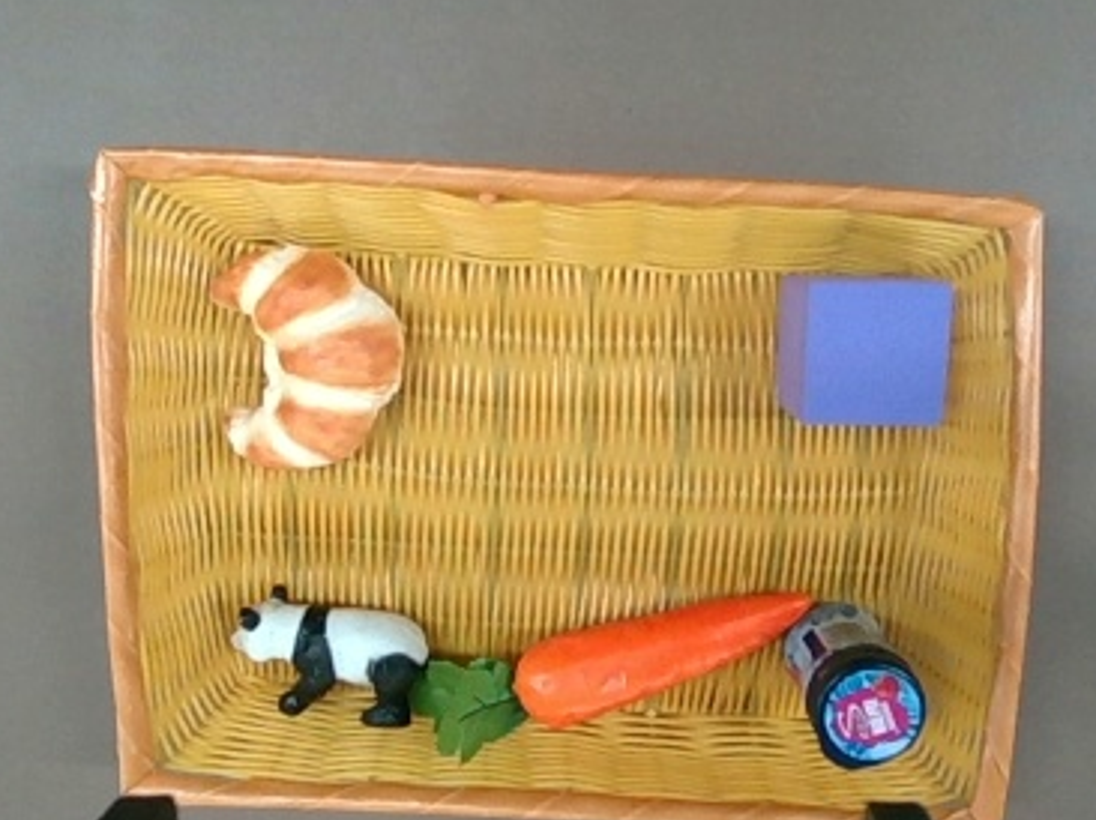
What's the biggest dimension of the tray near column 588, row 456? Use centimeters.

39.6 cm

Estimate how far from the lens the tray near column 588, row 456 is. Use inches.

21.7 in

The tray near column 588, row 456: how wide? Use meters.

0.278 m

